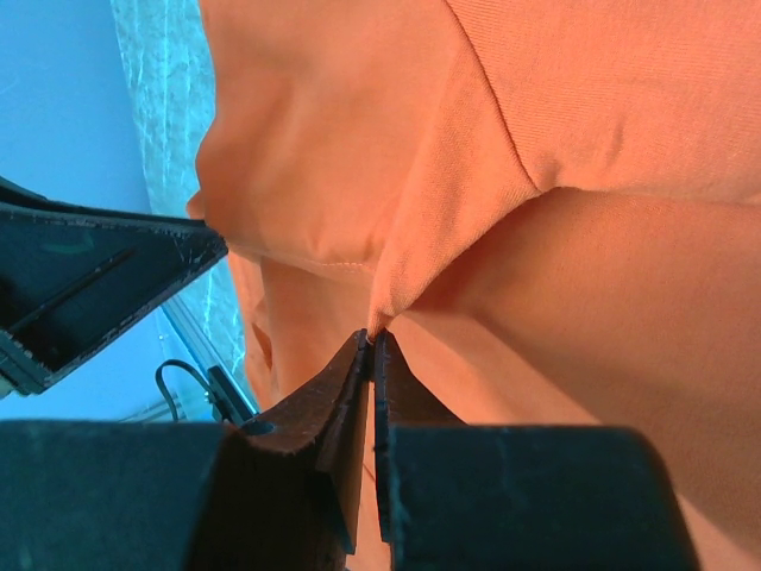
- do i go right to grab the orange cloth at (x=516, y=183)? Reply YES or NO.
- YES
